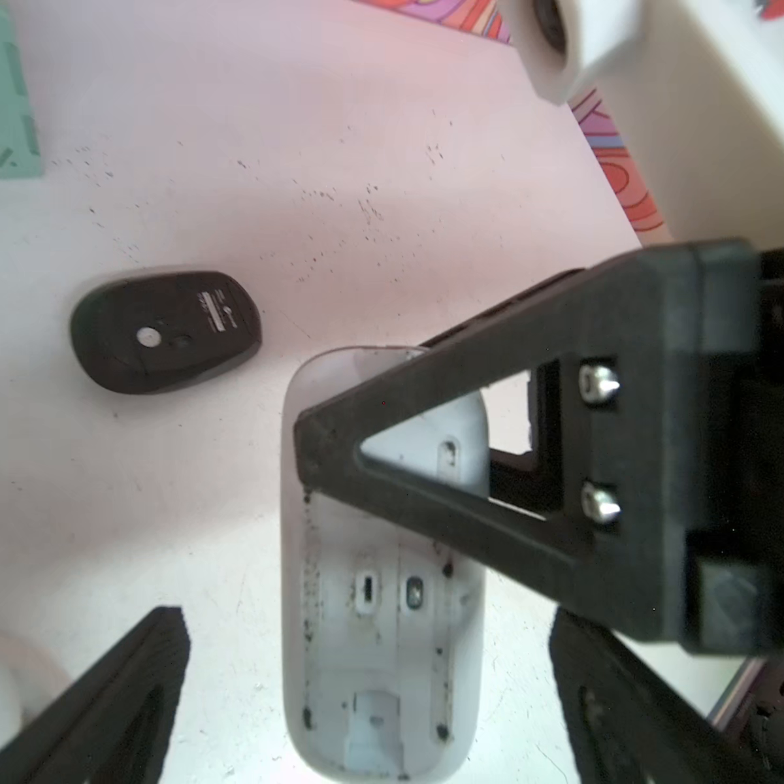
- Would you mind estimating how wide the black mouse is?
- around 0.060 metres
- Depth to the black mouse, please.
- around 0.224 metres
